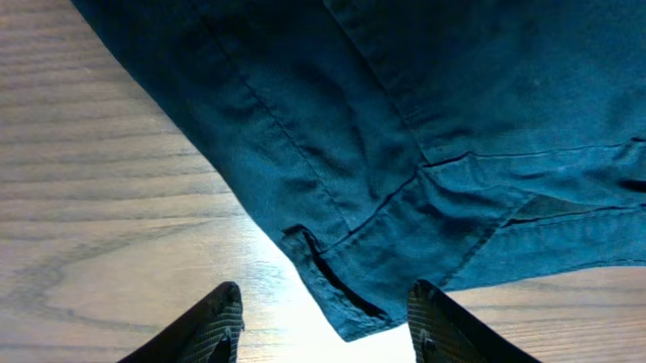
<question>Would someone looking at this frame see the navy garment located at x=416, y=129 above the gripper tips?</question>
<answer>Yes.</answer>
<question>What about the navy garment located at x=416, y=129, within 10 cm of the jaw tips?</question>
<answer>Yes.</answer>
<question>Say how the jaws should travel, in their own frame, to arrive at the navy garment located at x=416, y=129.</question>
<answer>Right: 2.9 cm, up: 4.2 cm, forward: 2.9 cm.</answer>
